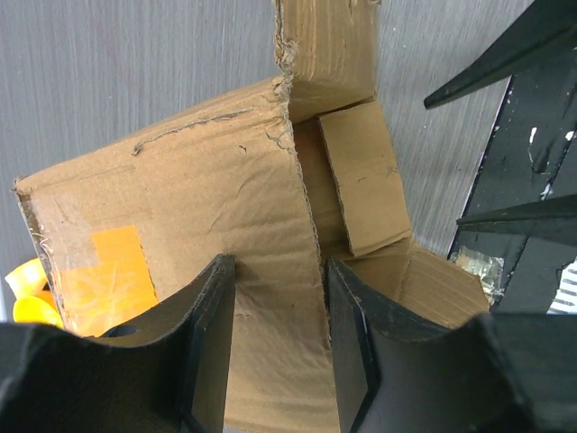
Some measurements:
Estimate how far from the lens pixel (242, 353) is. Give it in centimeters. Approx. 15.6 centimeters
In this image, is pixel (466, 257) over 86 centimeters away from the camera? No
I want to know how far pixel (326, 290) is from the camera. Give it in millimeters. Approx. 134 millimeters
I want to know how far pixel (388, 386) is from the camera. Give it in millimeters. Approx. 61 millimeters
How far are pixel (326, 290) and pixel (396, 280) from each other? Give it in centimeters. Approx. 15.9 centimeters
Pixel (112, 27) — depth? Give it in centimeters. Approx. 41.7 centimeters
